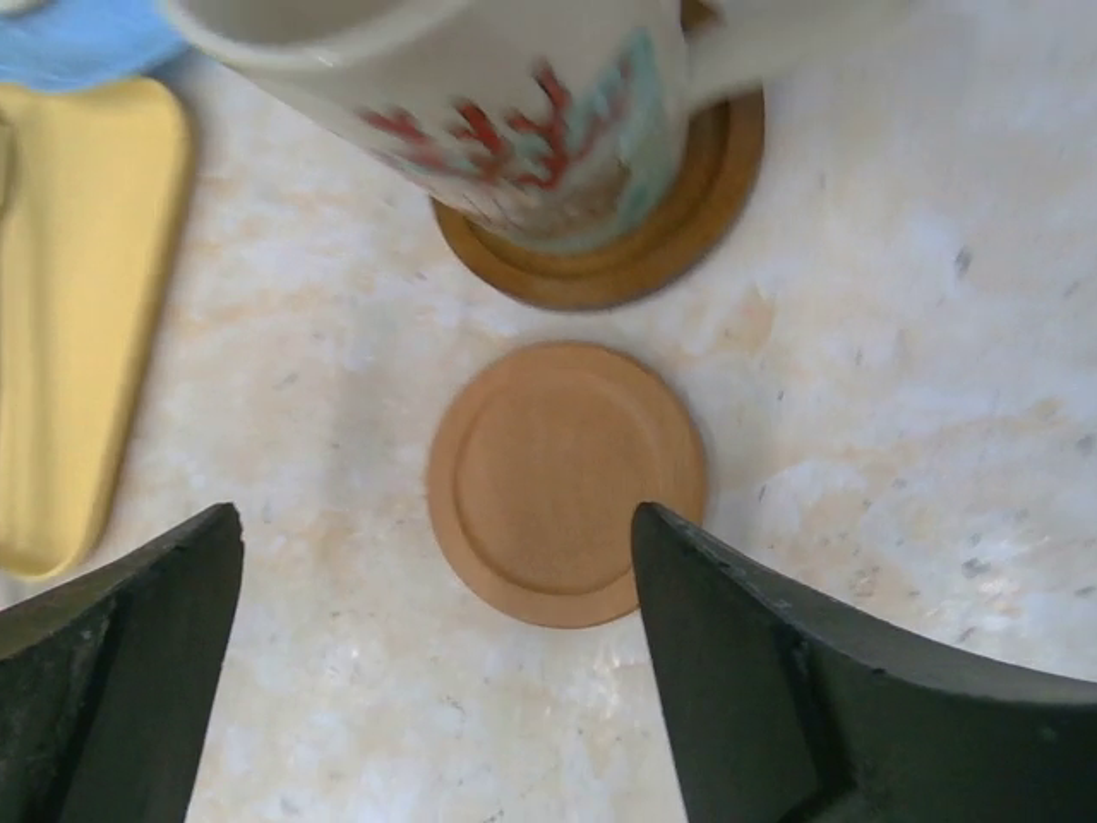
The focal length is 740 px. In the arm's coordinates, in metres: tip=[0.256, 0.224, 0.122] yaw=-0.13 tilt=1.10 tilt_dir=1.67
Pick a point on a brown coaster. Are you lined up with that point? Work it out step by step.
Brown coaster: pixel (569, 444)
Going straight down, the gripper lands at: (559, 533)
Error right in the image ≈ 0.004 m
Error up in the image ≈ 0.028 m
Image right, in the arm's axes = (cos(yaw), sin(yaw)) = (cos(-0.13), sin(-0.13)) = (0.992, -0.130)
Image up, in the arm's axes = (-sin(yaw), cos(yaw)) = (0.130, 0.992)
Move = error right · image right + error up · image up = 0.004 · (0.992, -0.130) + 0.028 · (0.130, 0.992) = (0.008, 0.027) m
New position = tip + move = (0.256, 0.224) + (0.008, 0.027) = (0.264, 0.251) m
Length of the move = √(0.008² + 0.027²) = 0.028 m
Lined up (within 0.02 m)? 0.028 ≥ 0.02, so no
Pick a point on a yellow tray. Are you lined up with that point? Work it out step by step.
Yellow tray: pixel (95, 218)
Going straight down, the gripper lands at: (559, 533)
Error right in the image ≈ -0.209 m
Error up in the image ≈ 0.140 m
Image right, in the arm's axes = (cos(yaw), sin(yaw)) = (cos(-0.13), sin(-0.13)) = (0.992, -0.130)
Image up, in the arm's axes = (-sin(yaw), cos(yaw)) = (0.130, 0.992)
Move = error right · image right + error up · image up = -0.209 · (0.992, -0.130) + 0.140 · (0.130, 0.992) = (-0.189, 0.166) m
New position = tip + move = (0.256, 0.224) + (-0.189, 0.166) = (0.067, 0.390) m
Length of the move = √((-0.189)² + 0.166²) = 0.252 m
Lined up (within 0.02 m)? 0.252 ≥ 0.02, so no
